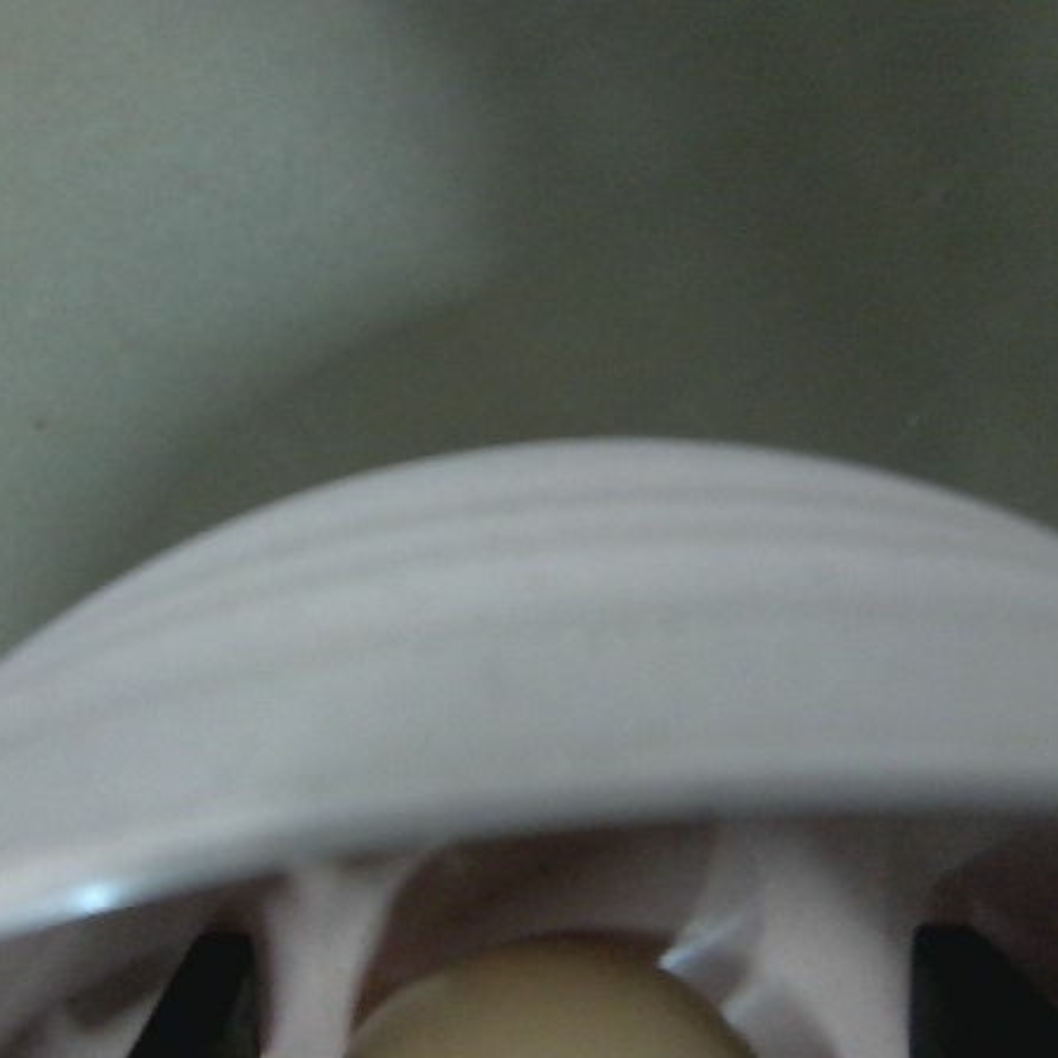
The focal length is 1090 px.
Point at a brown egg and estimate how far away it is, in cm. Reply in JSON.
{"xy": [541, 1037], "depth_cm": 12.4}
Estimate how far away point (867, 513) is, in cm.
13.1
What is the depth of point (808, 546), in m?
0.125
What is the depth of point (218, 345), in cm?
12.9
